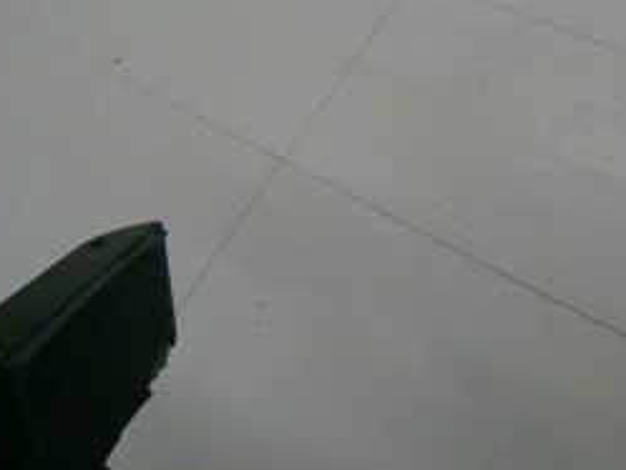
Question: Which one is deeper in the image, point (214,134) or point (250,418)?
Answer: point (214,134)

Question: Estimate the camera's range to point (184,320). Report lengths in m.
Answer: about 0.183 metres

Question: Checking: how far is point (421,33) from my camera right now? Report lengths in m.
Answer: about 0.201 metres

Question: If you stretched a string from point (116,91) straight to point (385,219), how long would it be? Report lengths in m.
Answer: about 0.121 metres

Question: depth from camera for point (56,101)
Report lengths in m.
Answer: about 0.228 metres

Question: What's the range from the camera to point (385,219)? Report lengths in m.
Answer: about 0.178 metres

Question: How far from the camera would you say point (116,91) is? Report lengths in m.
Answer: about 0.223 metres

